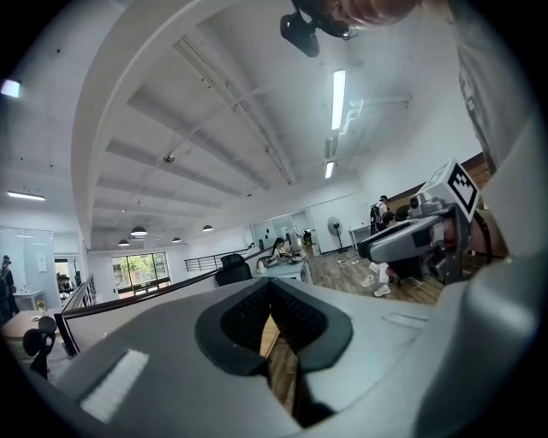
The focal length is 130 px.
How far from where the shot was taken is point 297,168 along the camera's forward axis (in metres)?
4.844

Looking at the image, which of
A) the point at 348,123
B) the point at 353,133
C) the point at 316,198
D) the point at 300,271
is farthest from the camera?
the point at 316,198

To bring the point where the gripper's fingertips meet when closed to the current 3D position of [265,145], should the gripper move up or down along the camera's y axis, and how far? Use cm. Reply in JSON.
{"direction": "up", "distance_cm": 181.9}

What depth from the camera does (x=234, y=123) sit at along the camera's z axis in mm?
2353

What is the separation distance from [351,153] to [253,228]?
5.295 metres

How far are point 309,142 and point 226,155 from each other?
7.873 feet

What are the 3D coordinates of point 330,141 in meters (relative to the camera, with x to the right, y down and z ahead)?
(1.267, -1.644, 2.413)

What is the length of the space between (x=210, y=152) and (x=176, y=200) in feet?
10.532

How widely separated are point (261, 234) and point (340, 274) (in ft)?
13.299

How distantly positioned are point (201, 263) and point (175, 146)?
20.283 feet

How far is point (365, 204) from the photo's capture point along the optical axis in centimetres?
491.2

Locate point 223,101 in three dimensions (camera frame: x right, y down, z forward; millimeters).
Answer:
(-742, -1808, 1535)

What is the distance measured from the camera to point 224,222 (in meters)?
6.637

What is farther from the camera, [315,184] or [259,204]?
[259,204]

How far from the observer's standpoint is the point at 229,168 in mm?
4168

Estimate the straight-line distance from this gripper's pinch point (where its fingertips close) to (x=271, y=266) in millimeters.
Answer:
2235

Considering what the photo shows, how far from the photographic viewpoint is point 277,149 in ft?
10.782

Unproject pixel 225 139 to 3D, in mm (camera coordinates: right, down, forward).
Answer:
(-1099, -1893, 2772)

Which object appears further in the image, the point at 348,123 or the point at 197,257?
the point at 197,257

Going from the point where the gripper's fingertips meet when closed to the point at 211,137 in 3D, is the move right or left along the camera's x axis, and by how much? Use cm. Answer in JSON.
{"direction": "left", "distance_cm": 139.4}

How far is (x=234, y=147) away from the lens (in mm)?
3119

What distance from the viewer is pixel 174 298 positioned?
80.6 centimetres

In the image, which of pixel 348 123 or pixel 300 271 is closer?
pixel 300 271

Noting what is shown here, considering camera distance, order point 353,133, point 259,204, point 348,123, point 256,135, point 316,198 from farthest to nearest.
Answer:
point 259,204, point 316,198, point 353,133, point 256,135, point 348,123

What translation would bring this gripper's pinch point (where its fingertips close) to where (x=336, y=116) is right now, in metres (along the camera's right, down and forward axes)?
(1.117, -1.809, 1.660)

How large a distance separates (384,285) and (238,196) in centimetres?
621.9

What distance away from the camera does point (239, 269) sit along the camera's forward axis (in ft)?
5.152
